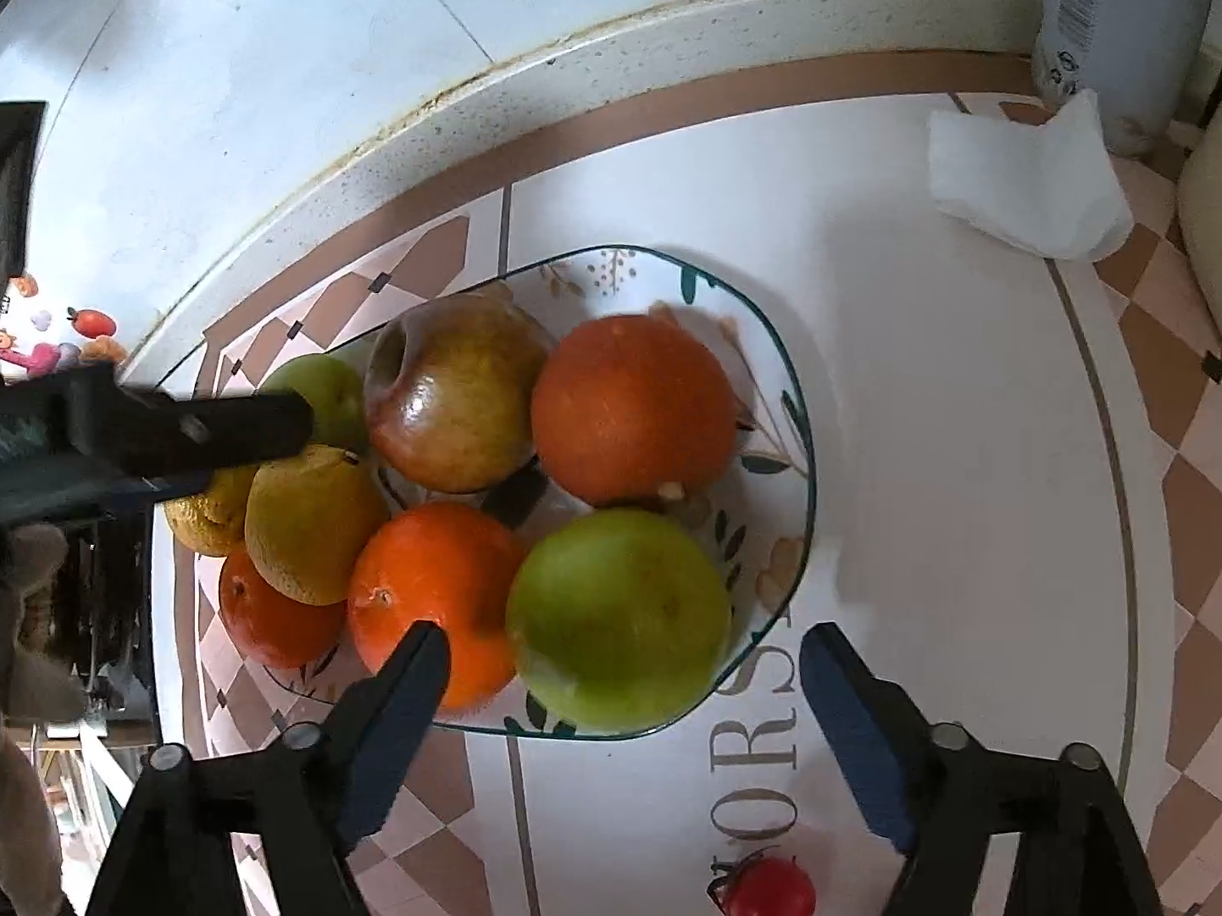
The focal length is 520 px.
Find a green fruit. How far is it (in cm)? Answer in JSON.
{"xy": [619, 610], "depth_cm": 10.5}
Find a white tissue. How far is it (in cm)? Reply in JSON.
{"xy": [1005, 190], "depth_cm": 13.2}
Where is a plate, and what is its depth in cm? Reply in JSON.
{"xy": [755, 519], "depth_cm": 14.3}
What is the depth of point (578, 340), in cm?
12.3
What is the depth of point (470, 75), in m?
0.20
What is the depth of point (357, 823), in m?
0.06
